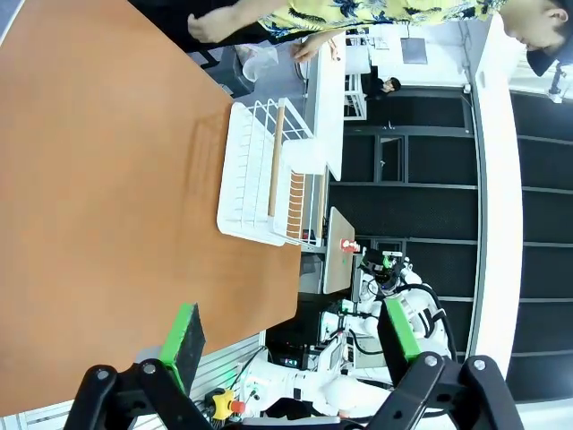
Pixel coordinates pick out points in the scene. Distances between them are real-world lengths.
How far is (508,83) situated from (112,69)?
5.793 metres

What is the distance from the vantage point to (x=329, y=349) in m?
2.143

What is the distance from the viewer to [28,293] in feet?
0.930

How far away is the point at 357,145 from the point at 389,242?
182.6 cm

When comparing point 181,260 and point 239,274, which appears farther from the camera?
point 239,274

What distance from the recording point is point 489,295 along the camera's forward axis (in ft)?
12.576

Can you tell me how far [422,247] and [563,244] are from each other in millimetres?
2311

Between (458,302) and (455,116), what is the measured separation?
306.1 cm

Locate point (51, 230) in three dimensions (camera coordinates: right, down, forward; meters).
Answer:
(-0.282, 0.013, 0.320)

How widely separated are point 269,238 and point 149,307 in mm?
519

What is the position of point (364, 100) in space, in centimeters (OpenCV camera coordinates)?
(132.4, -199.2, 508.6)

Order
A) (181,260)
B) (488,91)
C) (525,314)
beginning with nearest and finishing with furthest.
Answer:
(181,260) → (525,314) → (488,91)

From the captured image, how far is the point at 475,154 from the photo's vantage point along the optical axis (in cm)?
455.2

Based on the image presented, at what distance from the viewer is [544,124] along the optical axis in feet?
12.621

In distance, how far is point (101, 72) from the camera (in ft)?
1.214

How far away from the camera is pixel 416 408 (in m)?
0.090

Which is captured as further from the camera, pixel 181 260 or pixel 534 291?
pixel 534 291

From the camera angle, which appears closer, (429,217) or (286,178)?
(286,178)

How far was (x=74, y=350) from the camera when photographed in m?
0.342

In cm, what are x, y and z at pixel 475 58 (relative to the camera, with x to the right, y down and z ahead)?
(307.1, -260.3, 416.0)

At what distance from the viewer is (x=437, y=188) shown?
4.757m

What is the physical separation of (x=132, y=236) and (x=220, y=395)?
58.8 centimetres

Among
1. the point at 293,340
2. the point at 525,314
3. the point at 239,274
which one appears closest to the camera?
the point at 239,274
